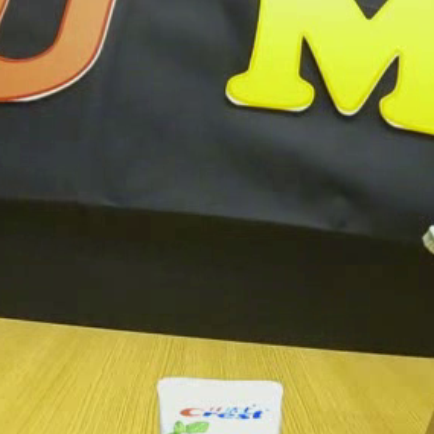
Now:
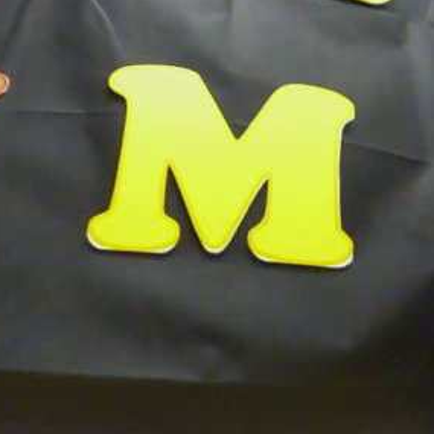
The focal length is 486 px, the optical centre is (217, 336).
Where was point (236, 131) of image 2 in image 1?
[367, 12]
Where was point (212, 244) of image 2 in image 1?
[345, 107]
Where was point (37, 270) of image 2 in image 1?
[177, 121]
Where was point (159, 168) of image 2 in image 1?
[294, 38]
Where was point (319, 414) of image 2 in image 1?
out of view
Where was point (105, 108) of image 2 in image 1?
out of view
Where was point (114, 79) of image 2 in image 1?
out of view
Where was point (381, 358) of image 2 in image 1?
out of view
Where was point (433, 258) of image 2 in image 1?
out of view
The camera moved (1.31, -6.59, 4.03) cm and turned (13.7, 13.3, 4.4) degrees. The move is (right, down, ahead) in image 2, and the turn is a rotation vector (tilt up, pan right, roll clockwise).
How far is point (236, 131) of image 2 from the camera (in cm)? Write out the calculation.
In image 1: (367, 12)
Lens distortion: too large to triangulate
Depth by eye ≈ 60.3 cm
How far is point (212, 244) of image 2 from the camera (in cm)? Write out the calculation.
In image 1: (345, 107)
Lens distortion: too large to triangulate
Depth by eye ≈ 60.2 cm
